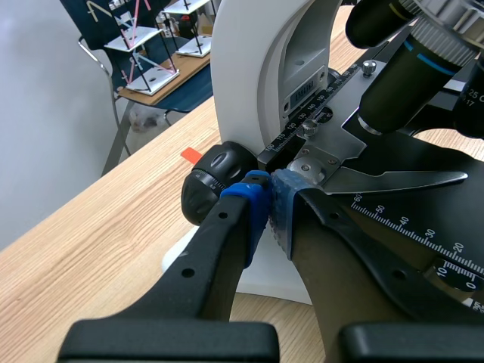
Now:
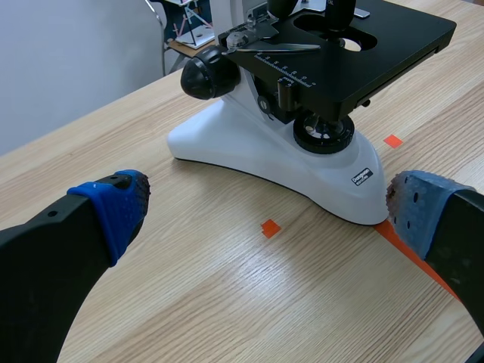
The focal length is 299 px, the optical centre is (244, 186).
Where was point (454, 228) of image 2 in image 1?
on the gripper
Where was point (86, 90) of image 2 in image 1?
[29, 157]
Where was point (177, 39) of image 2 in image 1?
[128, 87]
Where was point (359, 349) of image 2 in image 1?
out of view
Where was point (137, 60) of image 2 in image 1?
[85, 114]
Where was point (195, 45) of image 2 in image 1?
[150, 91]
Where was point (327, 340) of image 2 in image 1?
out of view
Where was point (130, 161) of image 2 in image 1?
[111, 298]
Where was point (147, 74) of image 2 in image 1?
[98, 127]
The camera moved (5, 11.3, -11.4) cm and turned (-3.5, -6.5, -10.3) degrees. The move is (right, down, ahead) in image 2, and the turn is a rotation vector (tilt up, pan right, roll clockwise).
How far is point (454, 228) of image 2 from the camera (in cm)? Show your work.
Same point in image 1: it moves with the camera, so can't triangulate
Depth: about 8.3 cm
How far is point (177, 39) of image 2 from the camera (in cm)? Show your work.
Same point in image 1: (128, 87)
Lens distortion: small
With the camera's turn undone = (128, 87) rotated by (3.5, 6.5, 10.3) degrees = (184, 54)
Disparity in y = 54 - 39 = 15 px
Pixels from centre = 54 - 186 = -132 px
Depth = (focal length * move down - pixels from centre * move ahead) / disparity = (299 * 11.3 - (-132) * (-11.4)) / 15 = (3378.7 - 1504.8) / 15 = 1873.9 / 15 = 124.9 cm
